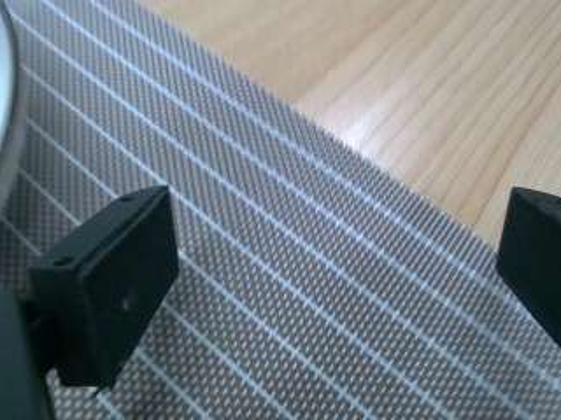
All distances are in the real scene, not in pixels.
The point at [533, 56] and the point at [286, 398] sit about 0.16 metres from each other.
The depth of the point at [207, 79] minus the depth of the point at [263, 205] comes out to 0.02 metres.
The range from the camera to the point at [286, 398] is 0.10 metres.
Judging by eye, the point at [421, 373] is 0.10 metres from the camera.
Looking at the point at [58, 97] and the point at [339, 226], what sits nearer the lens is the point at [339, 226].
The point at [533, 56] sits 0.15 metres from the camera.
The segment joining the point at [58, 97] and the point at [207, 79] has a length of 0.05 metres.
